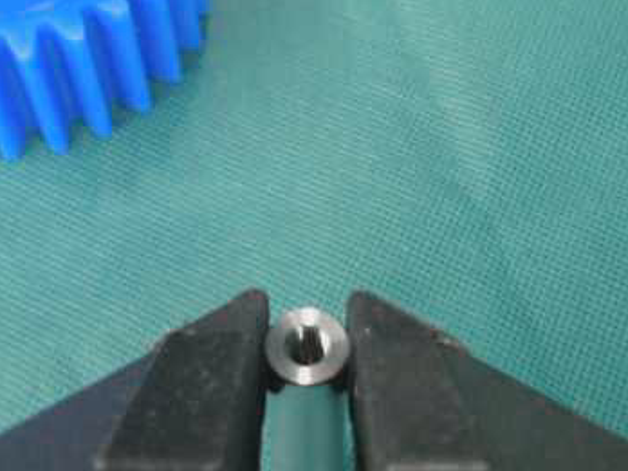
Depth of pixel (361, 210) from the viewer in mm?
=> 225 mm, roughly.
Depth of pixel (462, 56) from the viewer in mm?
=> 244 mm, roughly.
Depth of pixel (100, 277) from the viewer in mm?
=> 219 mm, roughly.
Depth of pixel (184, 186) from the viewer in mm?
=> 229 mm, roughly.
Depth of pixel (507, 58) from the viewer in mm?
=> 243 mm, roughly.
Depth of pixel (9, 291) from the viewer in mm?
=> 218 mm, roughly.
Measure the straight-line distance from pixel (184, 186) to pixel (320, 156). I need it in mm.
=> Approximately 27 mm.
